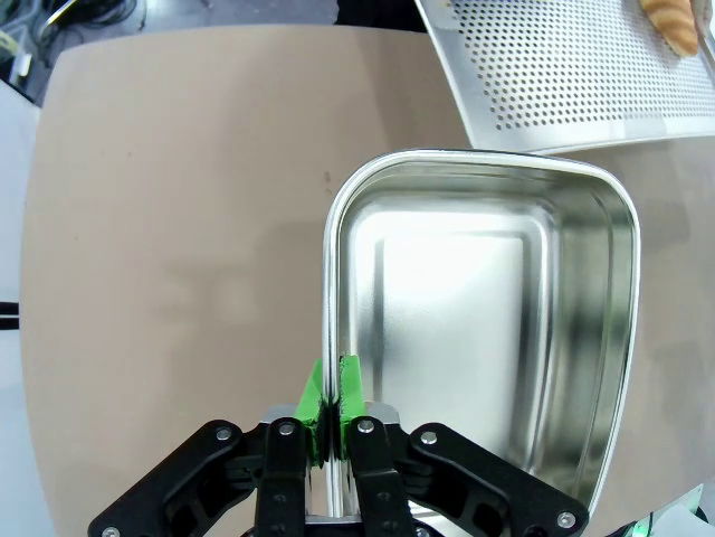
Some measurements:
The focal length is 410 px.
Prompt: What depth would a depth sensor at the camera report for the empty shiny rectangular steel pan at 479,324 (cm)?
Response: 22.2

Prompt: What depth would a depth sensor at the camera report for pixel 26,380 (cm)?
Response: 30.3

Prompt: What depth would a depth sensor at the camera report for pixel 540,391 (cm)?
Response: 22.5

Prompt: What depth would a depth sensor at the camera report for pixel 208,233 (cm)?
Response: 33.7

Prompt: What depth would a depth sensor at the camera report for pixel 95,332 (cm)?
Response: 31.7

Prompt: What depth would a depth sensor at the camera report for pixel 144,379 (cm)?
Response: 32.2

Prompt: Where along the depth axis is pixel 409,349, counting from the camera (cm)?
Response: 21.8

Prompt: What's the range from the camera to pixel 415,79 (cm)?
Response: 36.9

